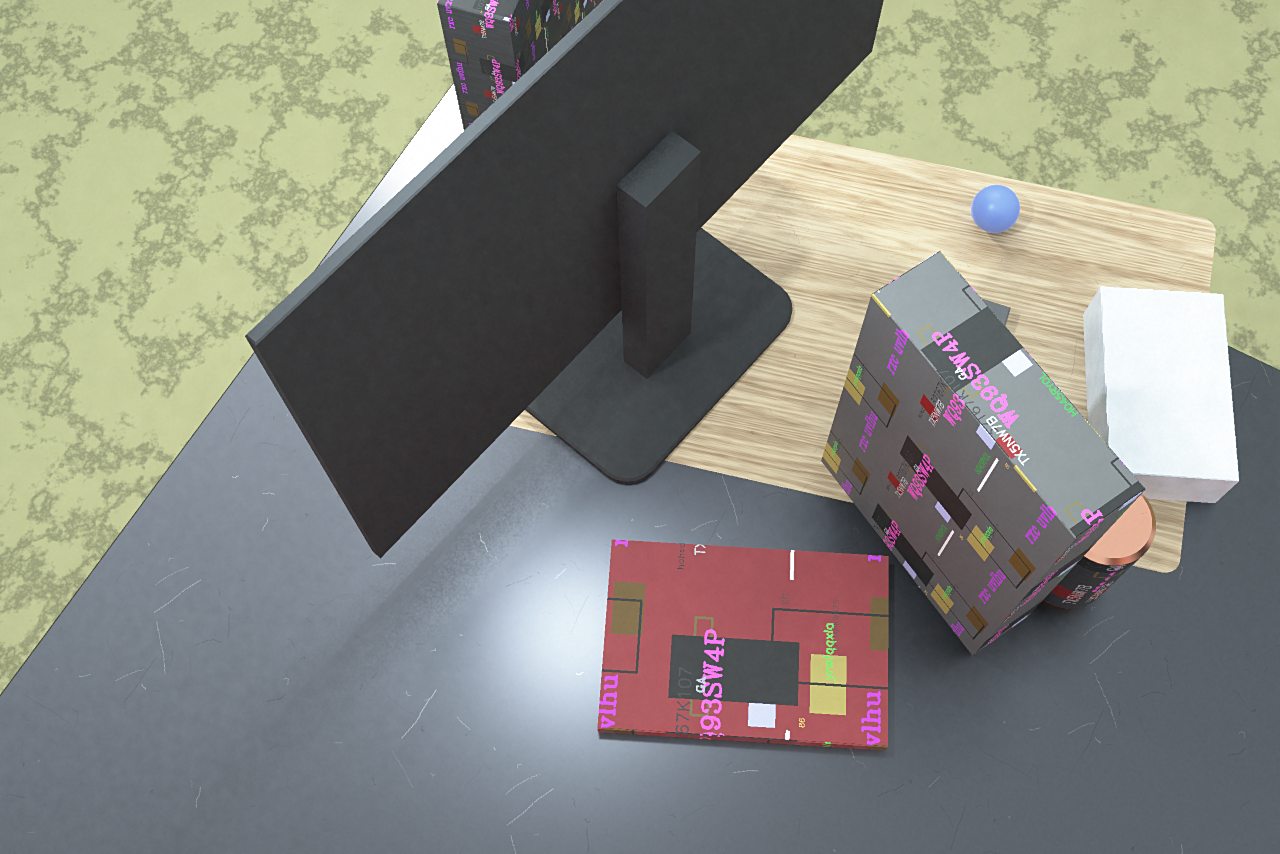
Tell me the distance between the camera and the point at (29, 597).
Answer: Approximately 184.9 cm.
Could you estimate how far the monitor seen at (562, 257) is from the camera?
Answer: Approximately 94.9 cm.
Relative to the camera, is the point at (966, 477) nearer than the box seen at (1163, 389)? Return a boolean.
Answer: True
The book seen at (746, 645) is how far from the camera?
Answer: Approximately 109.6 cm.
